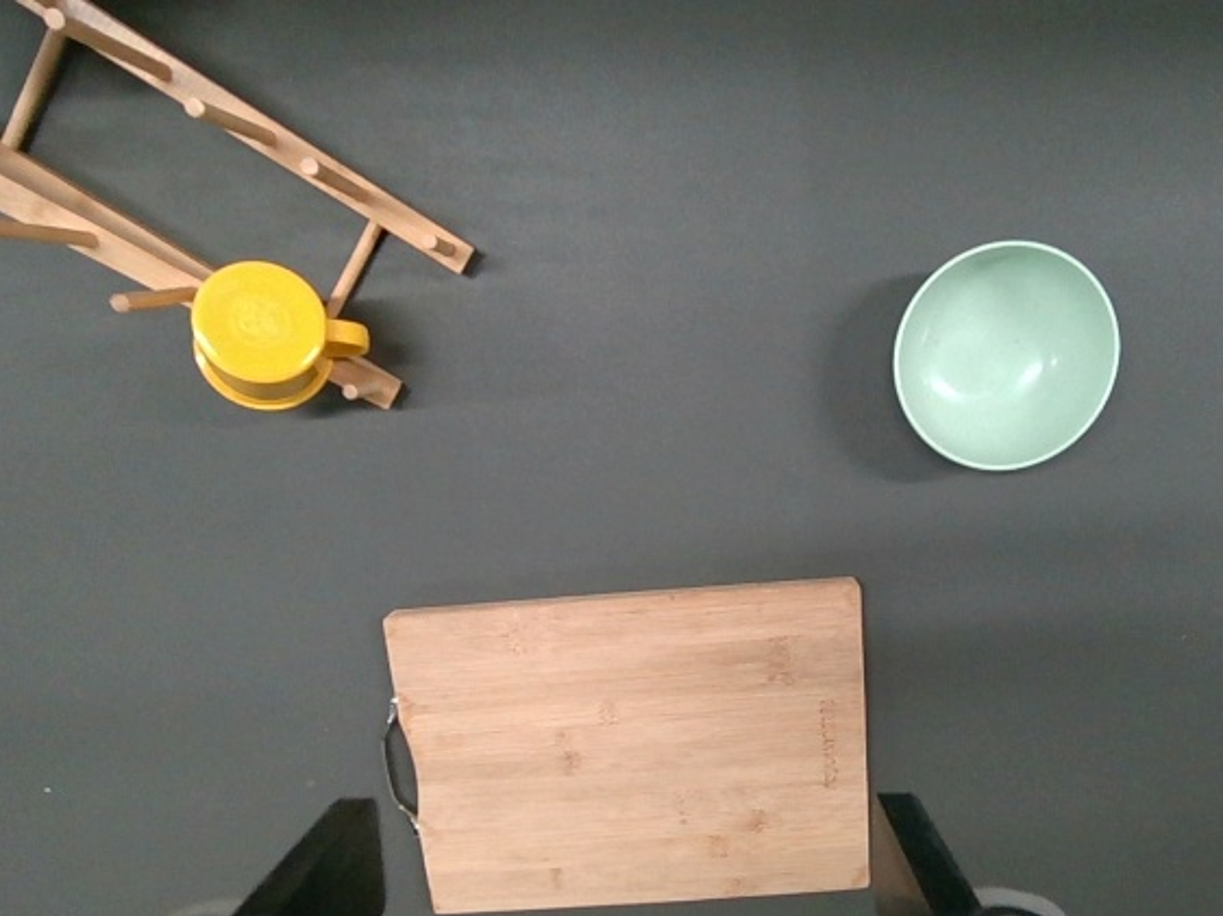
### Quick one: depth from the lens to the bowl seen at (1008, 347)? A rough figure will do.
~21 inches

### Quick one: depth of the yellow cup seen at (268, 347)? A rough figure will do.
~18 inches

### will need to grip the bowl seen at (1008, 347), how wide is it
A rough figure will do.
~5 inches

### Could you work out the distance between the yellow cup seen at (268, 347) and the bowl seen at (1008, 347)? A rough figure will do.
~17 inches

